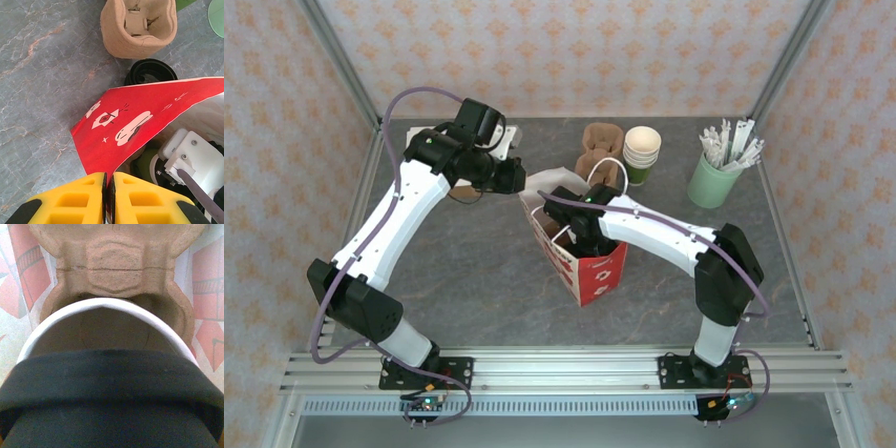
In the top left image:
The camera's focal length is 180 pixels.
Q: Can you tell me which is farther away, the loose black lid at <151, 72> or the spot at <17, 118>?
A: The loose black lid at <151, 72>.
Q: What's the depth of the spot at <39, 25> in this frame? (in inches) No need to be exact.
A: 13 inches.
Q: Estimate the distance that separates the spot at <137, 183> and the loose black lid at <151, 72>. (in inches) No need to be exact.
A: 12 inches.
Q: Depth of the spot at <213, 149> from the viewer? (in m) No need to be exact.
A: 0.20 metres.
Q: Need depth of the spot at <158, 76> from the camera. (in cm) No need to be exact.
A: 36 centimetres.
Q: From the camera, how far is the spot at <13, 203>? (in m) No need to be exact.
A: 0.30 metres.
